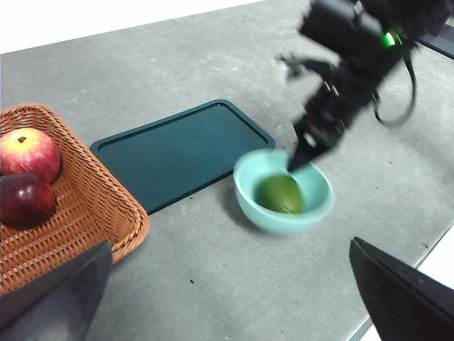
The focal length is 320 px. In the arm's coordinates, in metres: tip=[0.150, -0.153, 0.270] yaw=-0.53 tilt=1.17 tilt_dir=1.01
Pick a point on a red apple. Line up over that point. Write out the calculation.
Red apple: at (27, 149)
Where the gripper would land: below the picture
Gap right in the picture ≈ -0.235 m
Gap up in the picture ≈ 0.231 m
Picture right, in the arm's axes = (cos(yaw), sin(yaw)) = (cos(-0.53), sin(-0.53)) = (0.863, -0.506)
Picture up, in the arm's axes = (-sin(yaw), cos(yaw)) = (0.506, 0.863)
Move = gap right × picture right + gap up × picture up = -0.235 × (0.863, -0.506) + 0.231 × (0.506, 0.863) = (-0.086, 0.318) m
Goal = tip + move = (0.150, -0.153) + (-0.086, 0.318) = (0.064, 0.165) m
Length of the move = √((-0.086)² + 0.318²) = 0.329 m
Lined up before moving (within 0.02 m)? 0.329 ≥ 0.02, so no
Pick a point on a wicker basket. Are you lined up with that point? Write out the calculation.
Wicker basket: at (96, 211)
Where the gripper would land: below the picture
Gap right in the picture ≈ -0.152 m
Gap up in the picture ≈ 0.189 m
Picture right, in the arm's axes = (cos(yaw), sin(yaw)) = (cos(-0.53), sin(-0.53)) = (0.863, -0.506)
Picture up, in the arm's axes = (-sin(yaw), cos(yaw)) = (0.506, 0.863)
Move = gap right × picture right + gap up × picture up = -0.152 × (0.863, -0.506) + 0.189 × (0.506, 0.863) = (-0.036, 0.240) m
Goal = tip + move = (0.150, -0.153) + (-0.036, 0.240) = (0.114, 0.087) m
Length of the move = √((-0.036)² + 0.240²) = 0.243 m
Lined up (within 0.02 m)? 0.243 ≥ 0.02, so no
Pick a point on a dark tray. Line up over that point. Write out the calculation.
Dark tray: at (166, 159)
Where the gripper would land: below the picture
Gap right in the picture ≈ -0.084 m
Gap up in the picture ≈ 0.302 m
Picture right, in the arm's axes = (cos(yaw), sin(yaw)) = (cos(-0.53), sin(-0.53)) = (0.863, -0.506)
Picture up, in the arm's axes = (-sin(yaw), cos(yaw)) = (0.506, 0.863)
Move = gap right × picture right + gap up × picture up = -0.084 × (0.863, -0.506) + 0.302 × (0.506, 0.863) = (0.080, 0.303) m
Goal = tip + move = (0.150, -0.153) + (0.080, 0.303) = (0.230, 0.150) m
Length of the move = √(0.080² + 0.303²) = 0.313 m
Lined up before moving (within 0.02 m)? 0.313 ≥ 0.02, so no
